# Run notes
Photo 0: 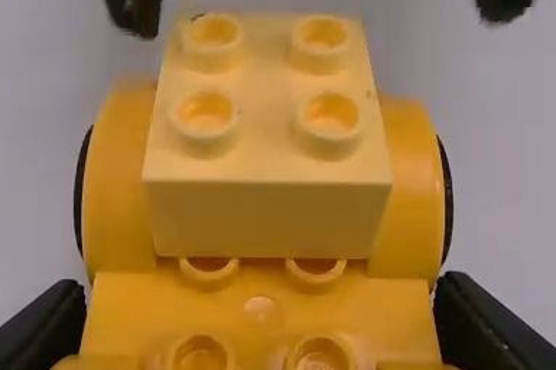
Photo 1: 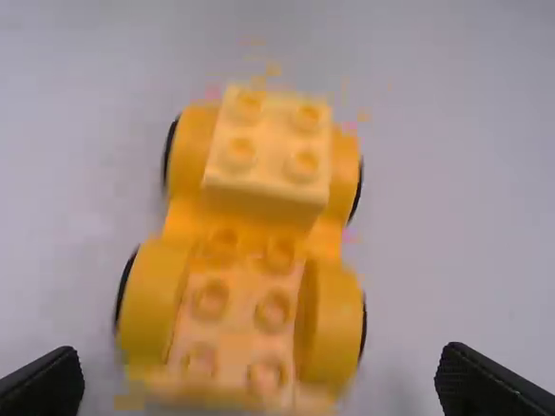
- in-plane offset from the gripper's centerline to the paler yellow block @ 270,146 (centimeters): right 0.3; up 4.9
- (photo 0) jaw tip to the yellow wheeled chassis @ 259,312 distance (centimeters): 1.8
